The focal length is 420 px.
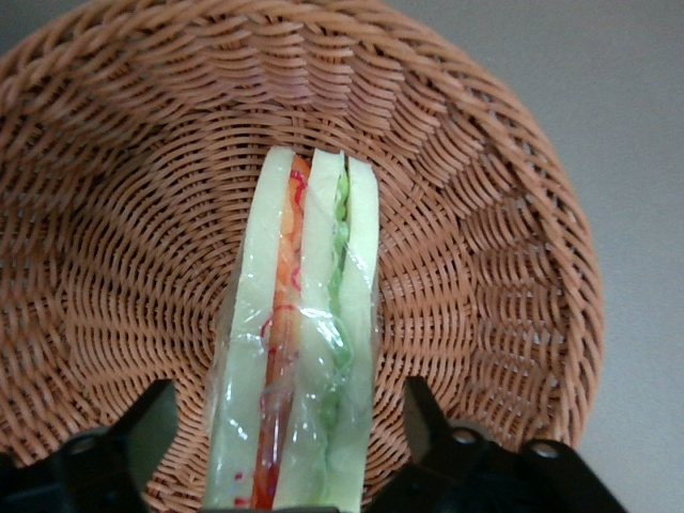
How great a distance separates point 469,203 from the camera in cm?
18.8

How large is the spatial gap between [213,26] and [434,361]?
0.180 meters

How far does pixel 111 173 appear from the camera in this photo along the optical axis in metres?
0.203

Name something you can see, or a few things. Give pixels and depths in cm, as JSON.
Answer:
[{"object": "sandwich", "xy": [306, 342], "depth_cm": 13.2}, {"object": "basket", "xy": [129, 213], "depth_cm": 20.5}]

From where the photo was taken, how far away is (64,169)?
189mm

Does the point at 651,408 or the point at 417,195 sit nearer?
the point at 417,195

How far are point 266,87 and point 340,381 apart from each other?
5.13 inches

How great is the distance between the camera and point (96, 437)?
0.108 metres

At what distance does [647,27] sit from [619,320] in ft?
0.490

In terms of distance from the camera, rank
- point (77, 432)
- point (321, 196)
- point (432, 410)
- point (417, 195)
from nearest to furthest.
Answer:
1. point (432, 410)
2. point (321, 196)
3. point (417, 195)
4. point (77, 432)

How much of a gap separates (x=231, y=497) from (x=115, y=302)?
0.138m

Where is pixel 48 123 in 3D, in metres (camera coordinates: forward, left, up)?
(0.169, 0.122, 0.057)

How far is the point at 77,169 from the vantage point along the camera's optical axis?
0.634 ft

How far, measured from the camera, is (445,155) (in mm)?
176

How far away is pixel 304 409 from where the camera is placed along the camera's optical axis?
0.125m

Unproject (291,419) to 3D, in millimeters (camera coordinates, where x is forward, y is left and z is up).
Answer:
(123, 16, -47)

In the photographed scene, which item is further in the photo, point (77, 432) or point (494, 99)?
point (77, 432)

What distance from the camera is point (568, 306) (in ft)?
0.543
